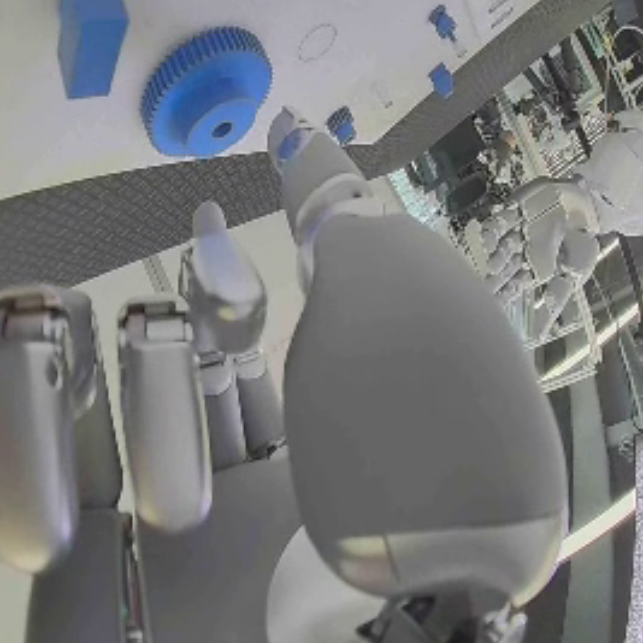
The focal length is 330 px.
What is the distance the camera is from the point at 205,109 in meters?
0.107

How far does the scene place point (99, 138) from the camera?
0.358 ft

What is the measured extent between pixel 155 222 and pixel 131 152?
0.095 m

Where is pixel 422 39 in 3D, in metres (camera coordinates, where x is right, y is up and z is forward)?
(0.080, 0.167, 0.200)

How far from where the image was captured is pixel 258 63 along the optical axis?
115 millimetres

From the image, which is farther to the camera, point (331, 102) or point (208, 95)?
point (331, 102)

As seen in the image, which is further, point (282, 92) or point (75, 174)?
point (282, 92)

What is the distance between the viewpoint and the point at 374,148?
0.427 m

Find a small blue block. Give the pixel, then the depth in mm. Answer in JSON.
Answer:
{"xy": [92, 22], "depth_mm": 45}

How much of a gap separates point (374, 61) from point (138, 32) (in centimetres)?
16.8

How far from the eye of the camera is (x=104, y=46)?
0.052 m

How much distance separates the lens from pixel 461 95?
0.425 meters

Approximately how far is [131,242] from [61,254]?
59mm

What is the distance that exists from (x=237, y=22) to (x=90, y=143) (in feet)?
0.245

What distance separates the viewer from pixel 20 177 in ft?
0.305

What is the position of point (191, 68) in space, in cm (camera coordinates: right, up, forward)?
(-4.6, 7.1, 9.5)

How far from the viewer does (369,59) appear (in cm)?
18.9

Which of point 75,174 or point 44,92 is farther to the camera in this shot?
point 75,174

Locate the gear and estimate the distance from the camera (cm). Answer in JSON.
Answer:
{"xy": [208, 92], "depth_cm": 10.5}
